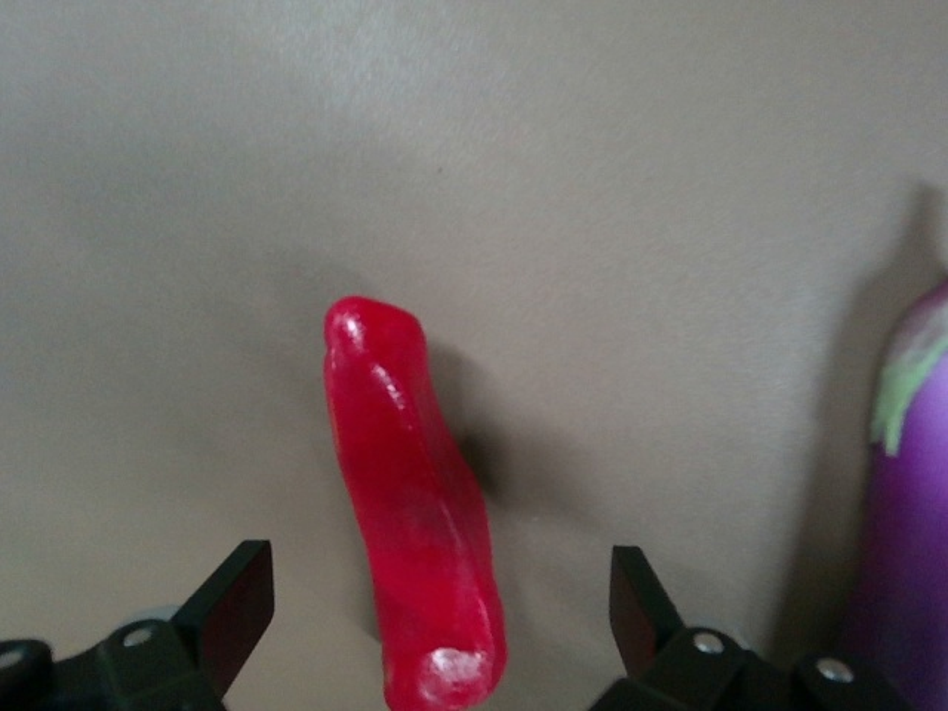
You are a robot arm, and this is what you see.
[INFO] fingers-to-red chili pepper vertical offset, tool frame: Up: 1.2 in.
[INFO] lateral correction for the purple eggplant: Right: 4.9 in.
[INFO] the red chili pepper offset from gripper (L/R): Left: 0.3 in.
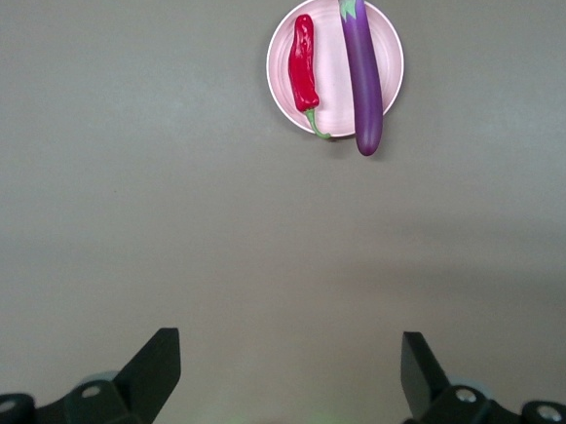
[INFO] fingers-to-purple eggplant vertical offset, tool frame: Up: 9.6 in.
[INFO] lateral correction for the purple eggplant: Right: 2.8 in.
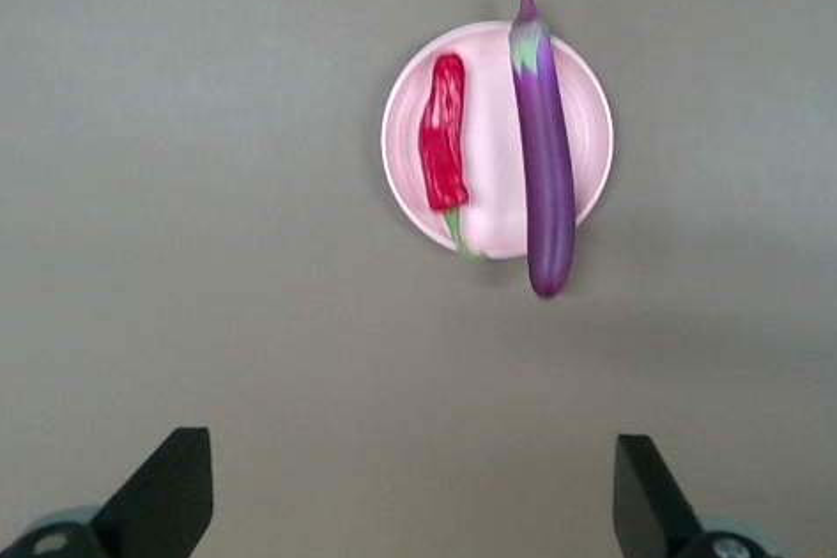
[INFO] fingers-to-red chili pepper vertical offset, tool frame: Up: 3.9 in.
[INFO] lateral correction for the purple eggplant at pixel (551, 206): Right: 3.3 in.
